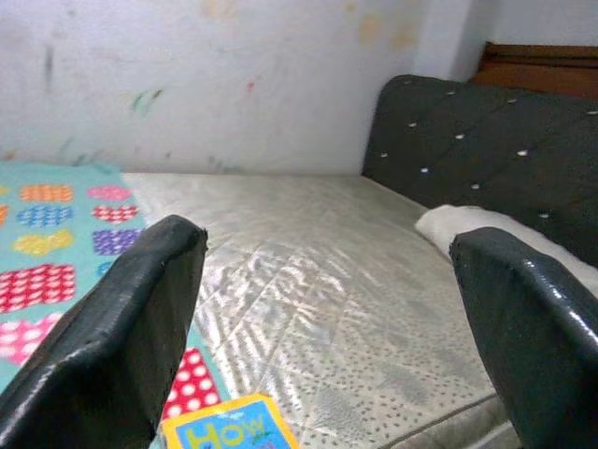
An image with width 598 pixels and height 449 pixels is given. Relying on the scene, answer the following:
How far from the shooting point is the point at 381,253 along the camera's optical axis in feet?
3.885

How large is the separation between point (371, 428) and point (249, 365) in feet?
0.718

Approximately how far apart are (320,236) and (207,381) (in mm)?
684

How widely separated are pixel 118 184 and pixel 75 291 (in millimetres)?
632

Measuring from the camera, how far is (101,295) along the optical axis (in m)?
0.065

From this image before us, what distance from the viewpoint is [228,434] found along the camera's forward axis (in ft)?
1.681

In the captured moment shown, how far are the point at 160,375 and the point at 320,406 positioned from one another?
0.587 metres

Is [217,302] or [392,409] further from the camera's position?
[217,302]

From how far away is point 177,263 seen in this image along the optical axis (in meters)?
0.078

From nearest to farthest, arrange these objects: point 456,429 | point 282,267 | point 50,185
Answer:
1. point 456,429
2. point 282,267
3. point 50,185

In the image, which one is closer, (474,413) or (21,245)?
(474,413)

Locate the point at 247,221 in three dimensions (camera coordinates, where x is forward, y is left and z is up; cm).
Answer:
(123.3, 17.1, -0.3)

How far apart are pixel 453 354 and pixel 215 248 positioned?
2.031 feet

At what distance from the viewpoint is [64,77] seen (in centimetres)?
128.5

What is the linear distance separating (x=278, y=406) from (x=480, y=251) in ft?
1.866

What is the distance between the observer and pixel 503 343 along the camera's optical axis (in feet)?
0.260

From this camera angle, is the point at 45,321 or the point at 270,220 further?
the point at 270,220

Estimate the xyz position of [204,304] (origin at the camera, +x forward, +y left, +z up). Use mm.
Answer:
(785, 197, -173)

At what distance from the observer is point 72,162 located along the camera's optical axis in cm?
138.3

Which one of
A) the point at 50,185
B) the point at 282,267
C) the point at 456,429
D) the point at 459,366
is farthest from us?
the point at 50,185

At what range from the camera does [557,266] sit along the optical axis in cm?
7.4

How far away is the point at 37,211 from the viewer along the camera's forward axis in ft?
3.301

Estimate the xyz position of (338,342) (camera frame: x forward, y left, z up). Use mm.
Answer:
(746, -75, -239)
